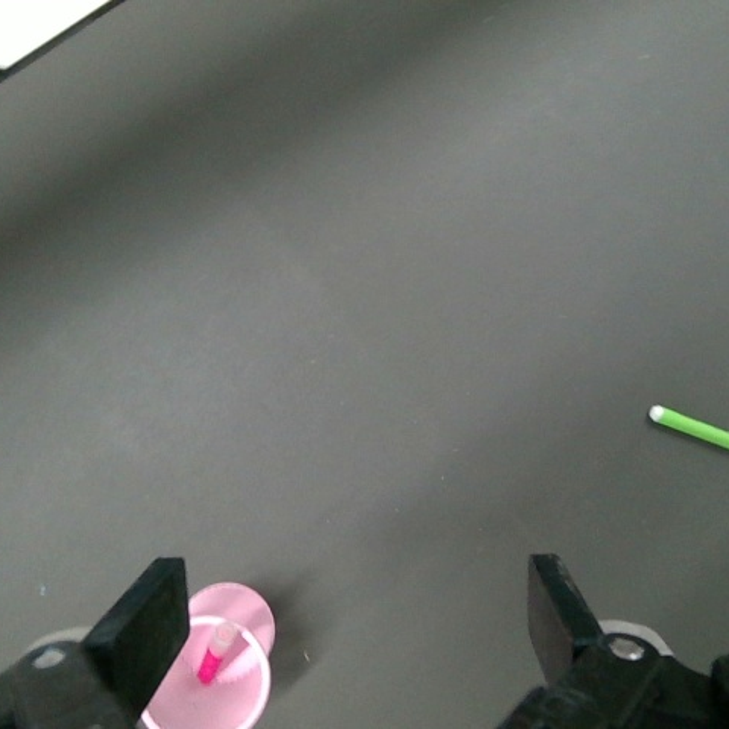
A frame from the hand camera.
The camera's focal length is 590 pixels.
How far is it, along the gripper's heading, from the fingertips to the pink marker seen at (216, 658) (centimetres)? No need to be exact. 29 centimetres.
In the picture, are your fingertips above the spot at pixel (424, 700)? Yes.
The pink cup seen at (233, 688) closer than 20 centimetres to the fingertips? No.
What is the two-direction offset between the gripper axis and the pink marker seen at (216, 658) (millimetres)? Left by 136 millimetres, then down by 198 millimetres.
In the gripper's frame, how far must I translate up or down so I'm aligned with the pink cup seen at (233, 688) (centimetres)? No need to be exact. Down by 21 centimetres.
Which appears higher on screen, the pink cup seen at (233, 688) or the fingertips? The fingertips.
